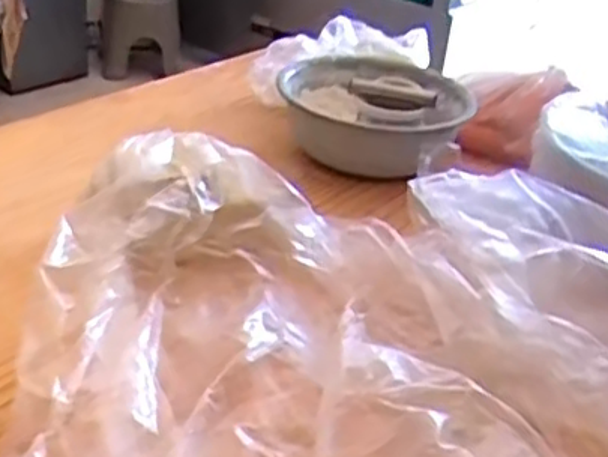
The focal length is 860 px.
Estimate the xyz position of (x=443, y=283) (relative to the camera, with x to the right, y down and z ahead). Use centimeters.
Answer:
(9.6, 3.8, 59.3)

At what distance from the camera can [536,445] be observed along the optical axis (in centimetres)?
49.8

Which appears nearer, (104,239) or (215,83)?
(104,239)

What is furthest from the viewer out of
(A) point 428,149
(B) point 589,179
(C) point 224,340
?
(A) point 428,149

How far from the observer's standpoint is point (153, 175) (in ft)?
2.21

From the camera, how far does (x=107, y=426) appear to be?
1.724 feet

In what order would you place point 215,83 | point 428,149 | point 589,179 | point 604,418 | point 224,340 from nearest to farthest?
point 604,418 → point 224,340 → point 589,179 → point 428,149 → point 215,83

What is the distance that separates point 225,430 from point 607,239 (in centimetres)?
28.4

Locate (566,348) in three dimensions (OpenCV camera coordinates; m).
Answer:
(0.161, 0.073, 0.527)

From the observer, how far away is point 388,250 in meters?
0.66

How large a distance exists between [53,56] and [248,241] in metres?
1.45

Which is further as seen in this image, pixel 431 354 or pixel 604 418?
pixel 431 354

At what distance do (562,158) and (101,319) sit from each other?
37.6 centimetres

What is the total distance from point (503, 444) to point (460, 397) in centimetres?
3.7

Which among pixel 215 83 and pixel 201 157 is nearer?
pixel 201 157

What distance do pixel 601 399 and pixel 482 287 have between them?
10.2cm

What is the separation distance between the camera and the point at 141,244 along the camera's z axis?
0.63 metres

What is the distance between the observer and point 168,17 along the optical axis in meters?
1.98

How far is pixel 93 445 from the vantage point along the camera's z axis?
20.23 inches

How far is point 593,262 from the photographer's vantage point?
21.41 inches

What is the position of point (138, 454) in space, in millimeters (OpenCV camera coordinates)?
(-98, 135, 515)

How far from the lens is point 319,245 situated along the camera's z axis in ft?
2.19

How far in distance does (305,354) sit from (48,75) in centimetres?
155.2
